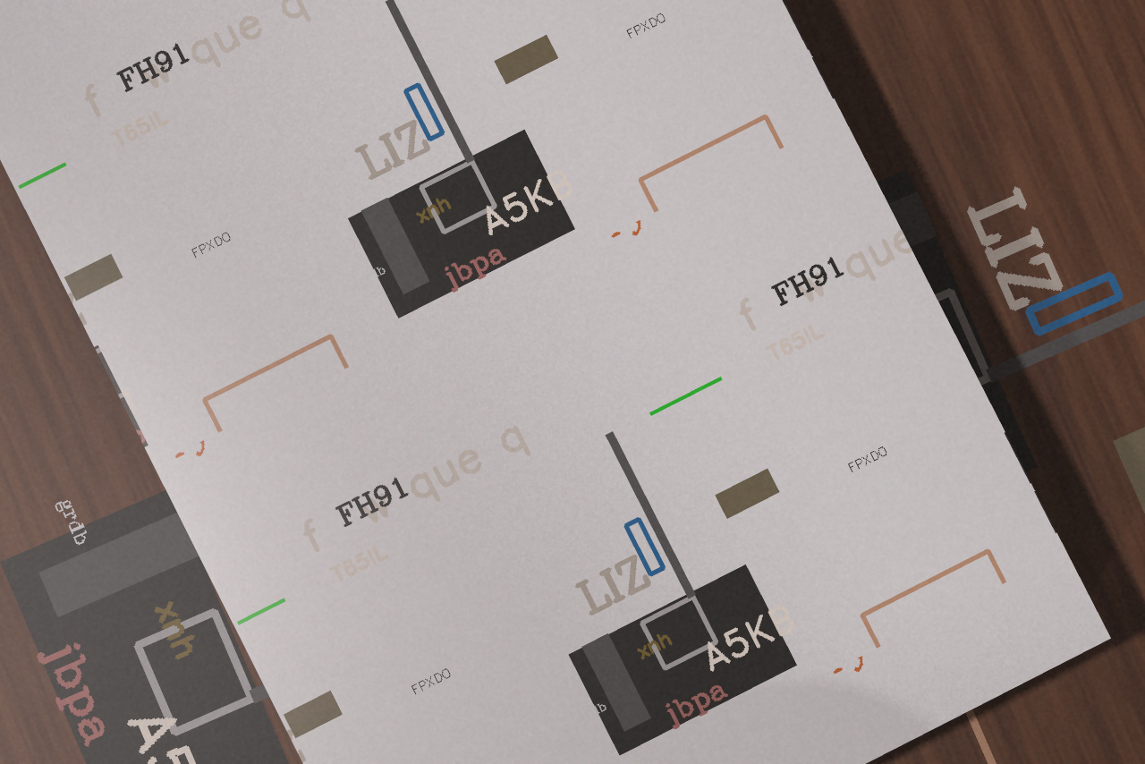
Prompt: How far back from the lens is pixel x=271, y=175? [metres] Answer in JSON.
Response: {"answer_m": 0.658}

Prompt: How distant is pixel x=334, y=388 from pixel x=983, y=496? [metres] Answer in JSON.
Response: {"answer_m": 0.137}

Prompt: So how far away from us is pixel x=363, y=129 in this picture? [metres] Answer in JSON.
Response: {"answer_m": 0.659}

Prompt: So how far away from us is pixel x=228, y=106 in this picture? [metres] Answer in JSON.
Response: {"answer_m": 0.659}

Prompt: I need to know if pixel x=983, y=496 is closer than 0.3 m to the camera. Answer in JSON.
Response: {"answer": false}

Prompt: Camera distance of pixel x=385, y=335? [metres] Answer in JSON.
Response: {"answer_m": 0.657}

